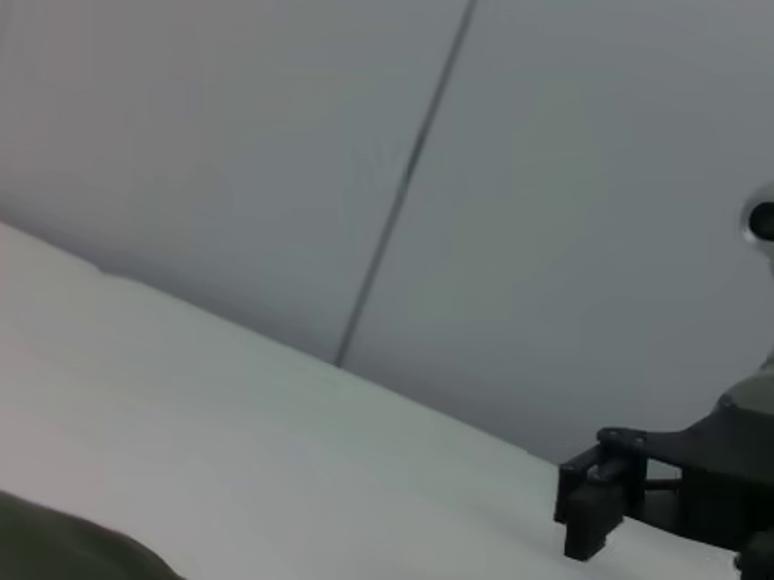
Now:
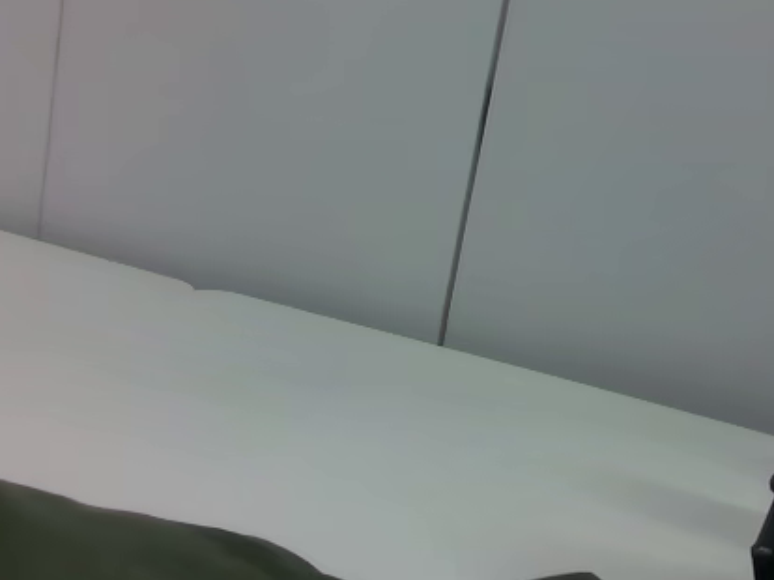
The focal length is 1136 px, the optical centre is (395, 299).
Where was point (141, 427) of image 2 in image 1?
[24, 403]
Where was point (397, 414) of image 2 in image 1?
[282, 428]
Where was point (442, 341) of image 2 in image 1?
[341, 359]
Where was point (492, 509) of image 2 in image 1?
[357, 536]
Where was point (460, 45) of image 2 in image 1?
[403, 80]
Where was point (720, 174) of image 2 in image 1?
[628, 246]
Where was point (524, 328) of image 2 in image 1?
[421, 362]
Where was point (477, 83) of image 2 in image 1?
[414, 118]
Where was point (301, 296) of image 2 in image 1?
[209, 296]
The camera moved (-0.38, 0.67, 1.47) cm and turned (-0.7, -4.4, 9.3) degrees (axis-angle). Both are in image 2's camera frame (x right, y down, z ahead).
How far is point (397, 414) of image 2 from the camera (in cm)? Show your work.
In image 1: (282, 428)
Lens distortion: small
Without the rotation = (282, 428) rotated by (0.7, 4.4, -9.3) degrees = (390, 423)
Shift in y = 423 - 414 = 9 px, too small to triangulate
Estimated depth: about 70.1 cm
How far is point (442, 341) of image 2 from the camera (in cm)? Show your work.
In image 1: (341, 359)
Lens distortion: small
Without the rotation = (341, 359) rotated by (0.7, 4.4, -9.3) degrees = (437, 346)
Shift in x = 437 - 442 = -5 px, too small to triangulate
Estimated depth: about 90.3 cm
